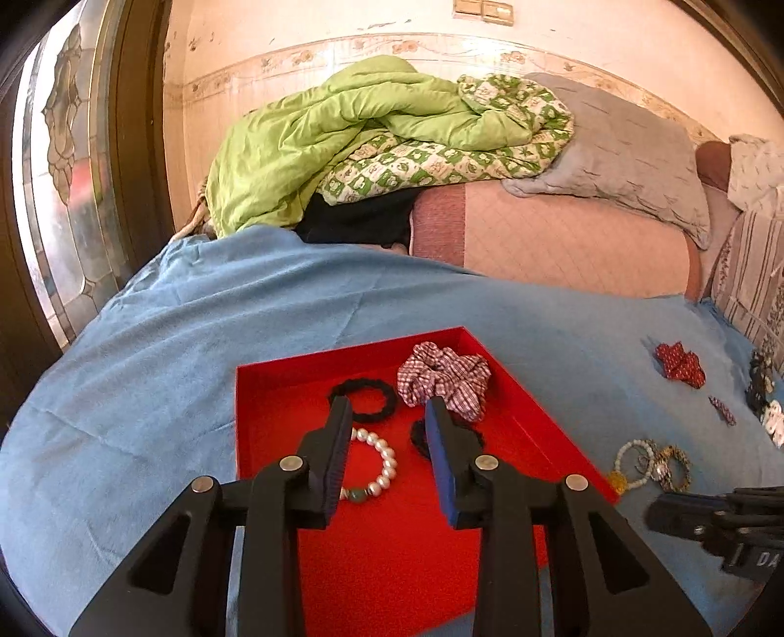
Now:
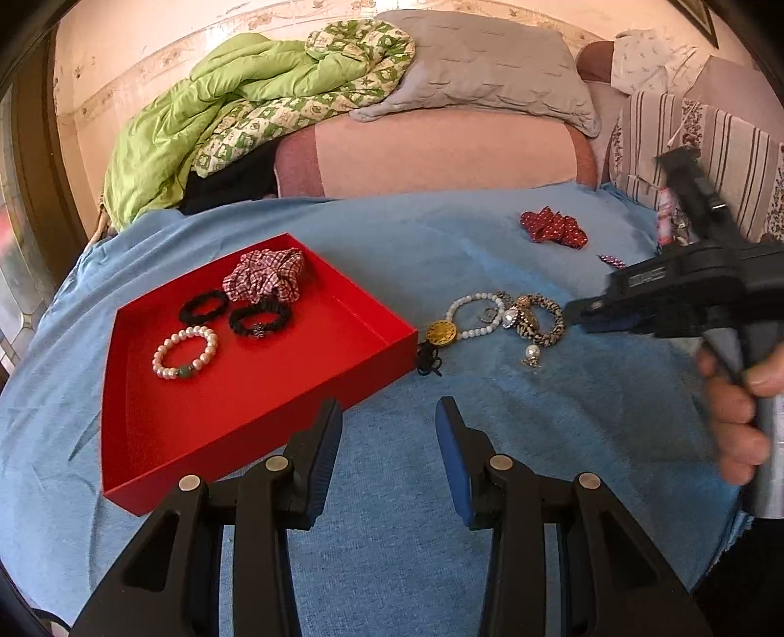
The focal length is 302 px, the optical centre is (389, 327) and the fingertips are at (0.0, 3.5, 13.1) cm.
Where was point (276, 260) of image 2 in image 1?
[463, 368]
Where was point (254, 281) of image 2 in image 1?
[443, 392]
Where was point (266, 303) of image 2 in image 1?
[451, 420]
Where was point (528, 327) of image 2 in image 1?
[670, 482]
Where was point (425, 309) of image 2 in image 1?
[600, 455]
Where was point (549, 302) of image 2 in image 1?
[682, 455]
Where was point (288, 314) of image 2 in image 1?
[479, 442]
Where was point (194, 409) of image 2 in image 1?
[371, 551]
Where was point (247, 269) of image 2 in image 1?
[430, 372]
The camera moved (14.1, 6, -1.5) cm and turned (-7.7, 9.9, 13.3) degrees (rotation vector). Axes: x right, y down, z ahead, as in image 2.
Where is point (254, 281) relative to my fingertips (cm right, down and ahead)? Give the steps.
Match in image 1: (443, 392)
Lens distortion: too large to triangulate
Depth ≈ 27.1 cm
Right of the camera ≈ -13.2 cm
Down from the camera ≈ -4.5 cm
Offset = (right, down, depth) - fingertips = (-13.2, -4.5, 27.1) - (0.0, 3.5, 13.1) = (-13.2, -8.0, 14.0) cm
Between the fingers? no
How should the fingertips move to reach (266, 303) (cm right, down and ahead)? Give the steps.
Match in image 1: (451, 420)
Lens distortion: too large to triangulate
Depth ≈ 27.3 cm
Right of the camera ≈ -11.9 cm
Down from the camera ≈ -2.4 cm
Offset = (right, down, depth) - fingertips = (-11.9, -2.4, 27.3) - (0.0, 3.5, 13.1) = (-11.9, -5.9, 14.2) cm
Between the fingers? no
